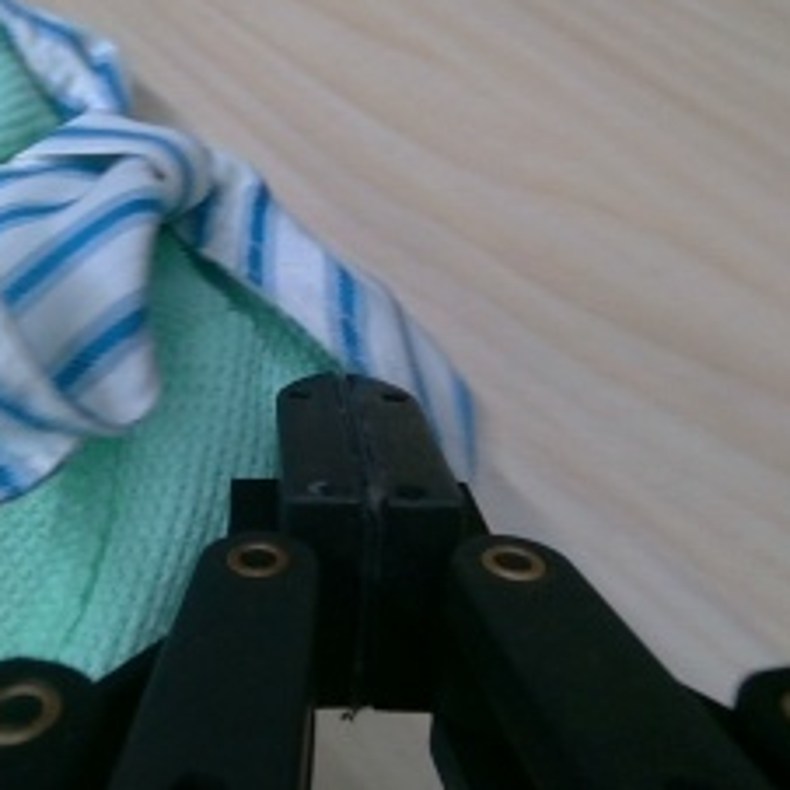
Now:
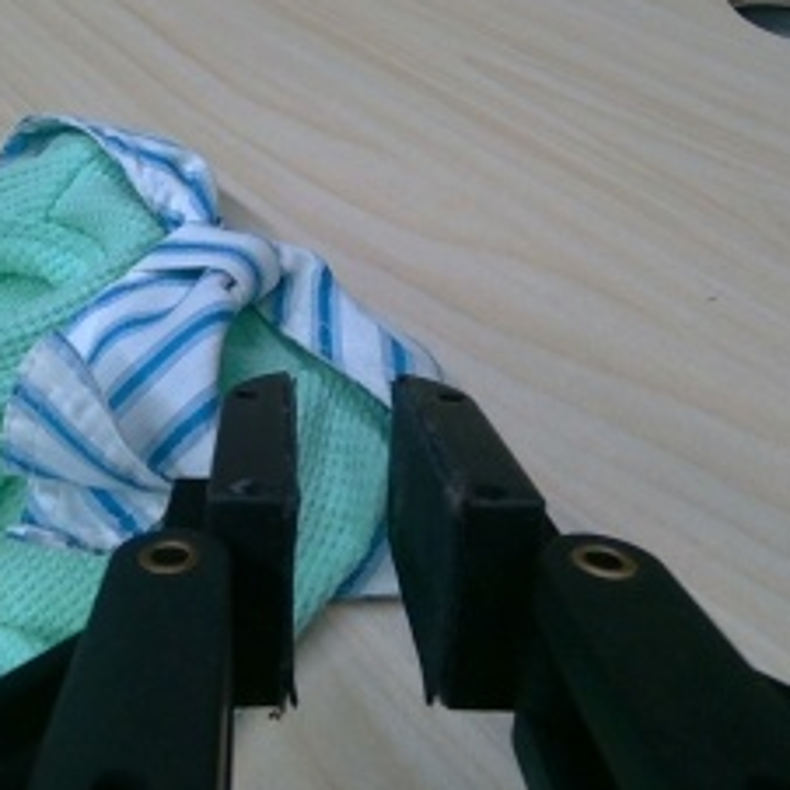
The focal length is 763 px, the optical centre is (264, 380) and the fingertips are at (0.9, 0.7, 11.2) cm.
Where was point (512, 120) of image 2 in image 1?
[602, 32]
